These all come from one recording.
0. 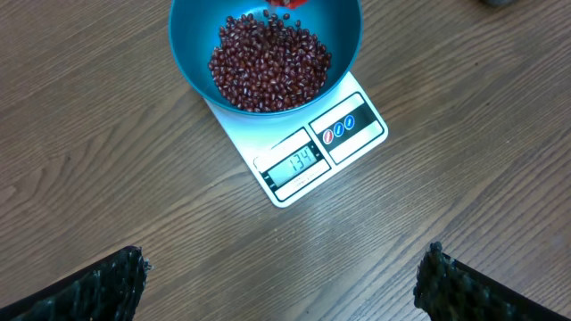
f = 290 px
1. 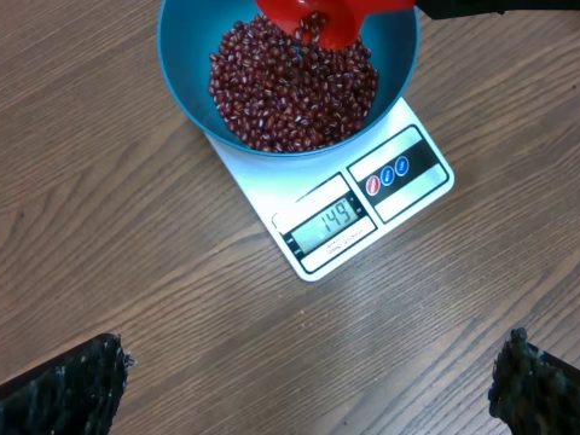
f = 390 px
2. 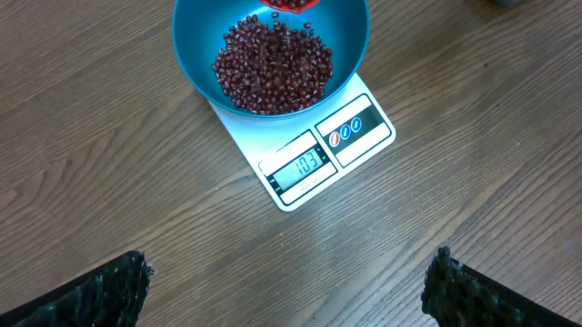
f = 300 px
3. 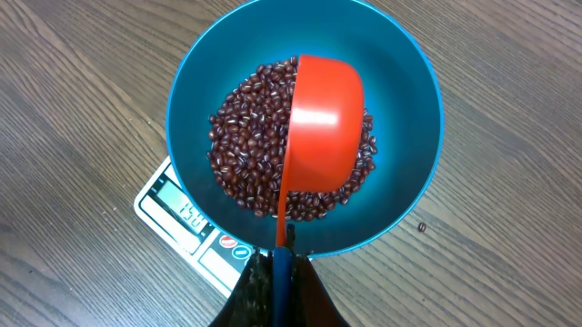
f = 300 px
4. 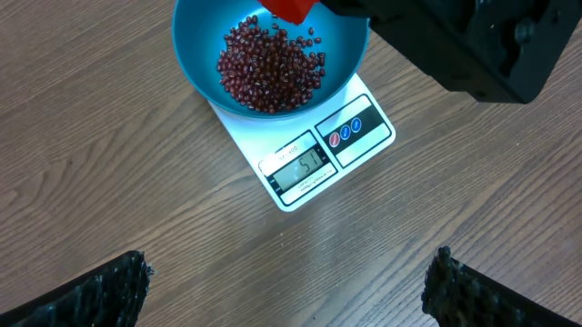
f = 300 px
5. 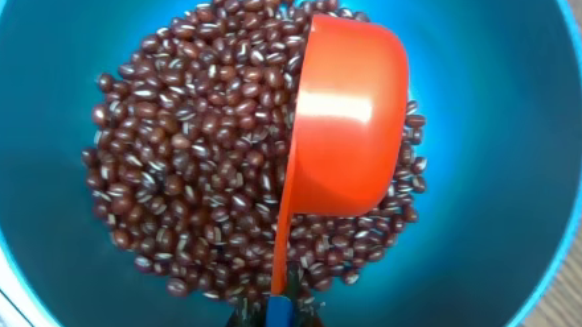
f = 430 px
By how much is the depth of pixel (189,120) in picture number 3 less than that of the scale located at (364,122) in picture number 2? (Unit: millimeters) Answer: 118
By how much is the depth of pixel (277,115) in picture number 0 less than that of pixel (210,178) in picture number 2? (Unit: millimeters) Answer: 94
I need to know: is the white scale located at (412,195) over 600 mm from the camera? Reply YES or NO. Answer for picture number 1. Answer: NO.
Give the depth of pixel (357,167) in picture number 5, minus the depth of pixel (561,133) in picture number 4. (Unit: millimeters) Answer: -218
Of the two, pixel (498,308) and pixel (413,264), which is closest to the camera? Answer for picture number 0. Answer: pixel (498,308)
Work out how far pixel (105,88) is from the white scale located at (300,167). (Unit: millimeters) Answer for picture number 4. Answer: 252
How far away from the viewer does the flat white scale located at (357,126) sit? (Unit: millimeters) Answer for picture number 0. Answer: 320
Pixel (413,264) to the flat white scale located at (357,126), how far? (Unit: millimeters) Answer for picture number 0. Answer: 164
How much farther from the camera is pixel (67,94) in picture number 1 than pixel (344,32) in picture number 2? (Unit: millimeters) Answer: 80
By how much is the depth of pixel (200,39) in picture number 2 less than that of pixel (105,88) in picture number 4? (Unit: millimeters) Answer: 64
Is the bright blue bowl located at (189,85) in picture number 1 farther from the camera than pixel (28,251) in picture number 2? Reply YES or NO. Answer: NO.
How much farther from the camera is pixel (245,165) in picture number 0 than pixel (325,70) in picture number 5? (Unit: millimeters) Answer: 219
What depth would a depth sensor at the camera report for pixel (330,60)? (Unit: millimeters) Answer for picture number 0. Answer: 299
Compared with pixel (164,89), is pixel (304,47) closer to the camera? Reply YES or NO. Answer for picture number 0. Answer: YES.
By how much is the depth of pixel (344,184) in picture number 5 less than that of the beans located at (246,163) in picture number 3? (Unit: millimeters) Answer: 94
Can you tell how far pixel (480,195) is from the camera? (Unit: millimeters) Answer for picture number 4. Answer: 326
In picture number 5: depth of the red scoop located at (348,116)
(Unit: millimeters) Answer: 112
